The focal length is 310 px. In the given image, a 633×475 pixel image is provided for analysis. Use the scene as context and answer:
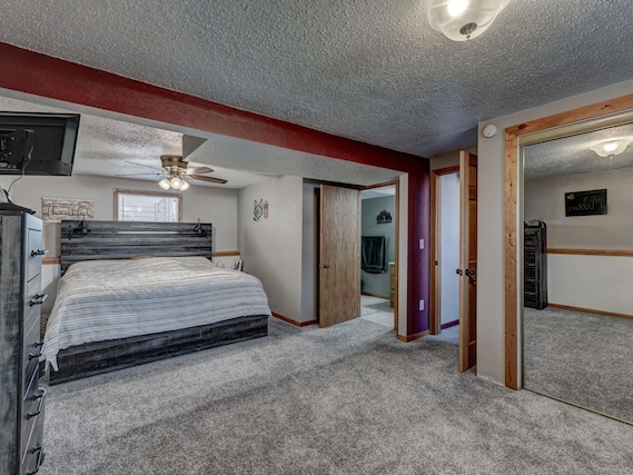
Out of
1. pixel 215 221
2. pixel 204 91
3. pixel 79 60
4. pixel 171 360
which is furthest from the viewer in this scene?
pixel 215 221

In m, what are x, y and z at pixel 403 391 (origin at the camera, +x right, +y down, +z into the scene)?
(0.70, 1.23, 2.48)

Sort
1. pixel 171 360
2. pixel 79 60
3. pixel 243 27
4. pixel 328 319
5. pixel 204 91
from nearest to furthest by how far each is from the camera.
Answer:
1. pixel 243 27
2. pixel 79 60
3. pixel 204 91
4. pixel 171 360
5. pixel 328 319

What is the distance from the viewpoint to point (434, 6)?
1215 mm

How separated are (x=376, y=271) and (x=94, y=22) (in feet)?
19.2

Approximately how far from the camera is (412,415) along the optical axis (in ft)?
7.00

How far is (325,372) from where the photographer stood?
113 inches

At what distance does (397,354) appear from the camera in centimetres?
328

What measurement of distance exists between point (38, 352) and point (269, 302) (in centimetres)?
370

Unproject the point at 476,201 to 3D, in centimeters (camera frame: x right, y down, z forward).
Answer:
(154, -34, 294)

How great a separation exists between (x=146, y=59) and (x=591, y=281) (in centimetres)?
337

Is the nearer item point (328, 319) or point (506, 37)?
point (506, 37)

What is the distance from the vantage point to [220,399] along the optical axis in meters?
2.42

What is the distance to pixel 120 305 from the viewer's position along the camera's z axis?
123 inches

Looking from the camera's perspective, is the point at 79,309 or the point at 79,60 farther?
the point at 79,309

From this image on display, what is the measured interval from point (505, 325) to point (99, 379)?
3.54 metres

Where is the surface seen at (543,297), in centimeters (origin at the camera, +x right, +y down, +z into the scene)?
(186, 49, 250)

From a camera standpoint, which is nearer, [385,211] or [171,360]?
[171,360]

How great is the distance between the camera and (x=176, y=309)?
338cm

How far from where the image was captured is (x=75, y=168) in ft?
15.3

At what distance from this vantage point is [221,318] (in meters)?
3.62

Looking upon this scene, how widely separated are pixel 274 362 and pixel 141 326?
1365 millimetres

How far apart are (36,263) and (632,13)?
2896 mm
